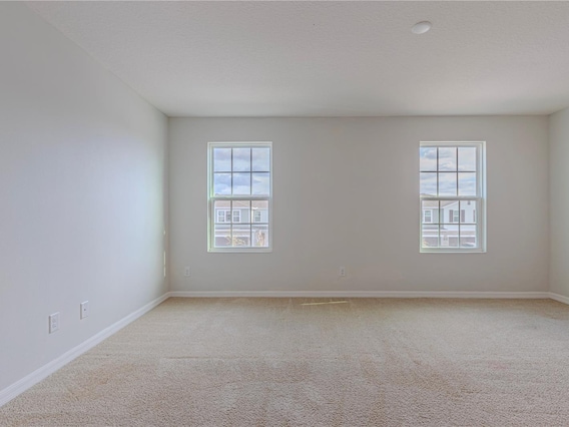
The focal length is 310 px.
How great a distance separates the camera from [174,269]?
426 centimetres

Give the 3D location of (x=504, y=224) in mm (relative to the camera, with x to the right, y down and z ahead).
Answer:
(2921, 139, 4102)

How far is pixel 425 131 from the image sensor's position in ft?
13.6

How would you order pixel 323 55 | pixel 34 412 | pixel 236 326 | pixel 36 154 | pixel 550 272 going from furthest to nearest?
pixel 550 272 > pixel 236 326 > pixel 323 55 > pixel 36 154 > pixel 34 412

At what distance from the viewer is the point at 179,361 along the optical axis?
2347mm

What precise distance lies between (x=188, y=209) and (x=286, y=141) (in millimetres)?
1610

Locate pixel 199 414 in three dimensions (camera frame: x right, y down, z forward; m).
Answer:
(-0.47, 1.11, 1.73)

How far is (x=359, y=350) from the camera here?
2.50 m

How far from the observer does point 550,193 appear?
4063mm

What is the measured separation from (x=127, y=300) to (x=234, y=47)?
2.60m

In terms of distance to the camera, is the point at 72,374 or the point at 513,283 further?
the point at 513,283

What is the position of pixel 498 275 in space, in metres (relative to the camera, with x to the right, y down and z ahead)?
(2.85, 0.82, 4.11)

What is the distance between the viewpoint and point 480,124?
4.11 metres

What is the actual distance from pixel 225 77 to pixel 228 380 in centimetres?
256

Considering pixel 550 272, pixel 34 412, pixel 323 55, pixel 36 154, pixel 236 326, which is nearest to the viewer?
pixel 34 412

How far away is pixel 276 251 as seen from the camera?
422 centimetres

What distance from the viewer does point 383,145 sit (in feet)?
13.6

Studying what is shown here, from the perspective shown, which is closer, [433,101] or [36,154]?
[36,154]

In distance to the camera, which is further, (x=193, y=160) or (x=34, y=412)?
(x=193, y=160)

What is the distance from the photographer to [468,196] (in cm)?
421

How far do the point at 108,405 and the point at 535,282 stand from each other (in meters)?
4.91

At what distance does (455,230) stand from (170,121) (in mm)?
4139

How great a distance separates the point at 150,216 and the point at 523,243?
478cm
